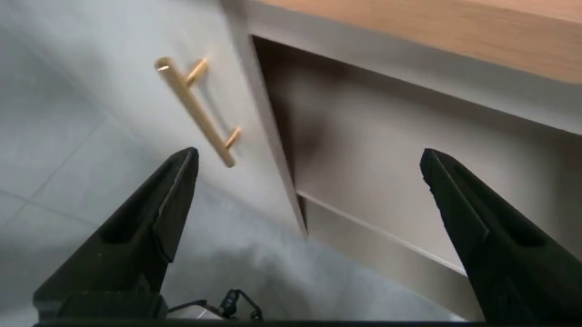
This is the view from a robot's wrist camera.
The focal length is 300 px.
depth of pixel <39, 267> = 63.3 cm.
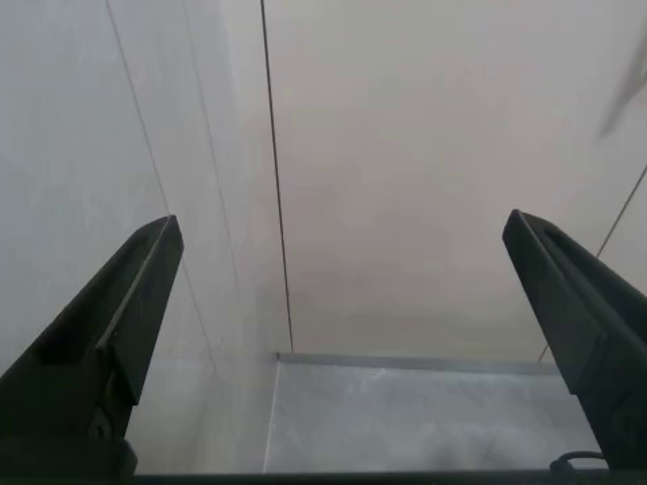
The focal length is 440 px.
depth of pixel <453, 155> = 55.0 cm.
